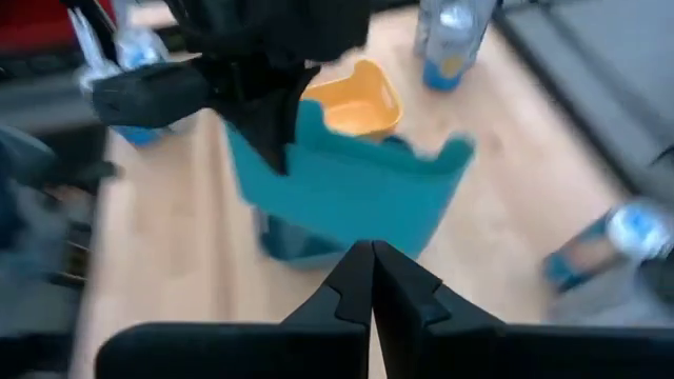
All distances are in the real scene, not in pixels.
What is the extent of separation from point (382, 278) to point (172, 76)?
0.486ft

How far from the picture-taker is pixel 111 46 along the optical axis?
622mm

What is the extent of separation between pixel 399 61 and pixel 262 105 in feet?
1.587

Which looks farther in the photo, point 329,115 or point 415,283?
point 329,115

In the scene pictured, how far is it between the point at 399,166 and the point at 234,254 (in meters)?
0.260

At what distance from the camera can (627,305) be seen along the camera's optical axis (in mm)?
304

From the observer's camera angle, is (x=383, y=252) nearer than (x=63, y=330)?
Yes

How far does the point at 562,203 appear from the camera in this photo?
1.524ft

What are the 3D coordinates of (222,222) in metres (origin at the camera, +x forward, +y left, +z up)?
(0.477, 0.162, -0.043)

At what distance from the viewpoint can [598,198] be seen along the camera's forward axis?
465mm

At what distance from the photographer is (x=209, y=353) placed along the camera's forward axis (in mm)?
35

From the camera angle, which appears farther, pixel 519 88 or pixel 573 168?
pixel 519 88

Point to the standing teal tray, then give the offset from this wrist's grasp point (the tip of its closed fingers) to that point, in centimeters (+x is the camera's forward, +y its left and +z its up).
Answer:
(276,234), offset (30.8, 8.6, -3.3)

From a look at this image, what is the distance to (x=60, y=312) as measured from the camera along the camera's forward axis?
1.392 feet

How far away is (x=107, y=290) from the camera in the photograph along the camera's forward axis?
1.430 feet

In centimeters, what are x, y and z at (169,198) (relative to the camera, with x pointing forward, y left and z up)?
(50.2, 25.0, -0.9)

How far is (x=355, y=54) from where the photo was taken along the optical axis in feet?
2.115

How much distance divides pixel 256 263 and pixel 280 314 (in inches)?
2.90
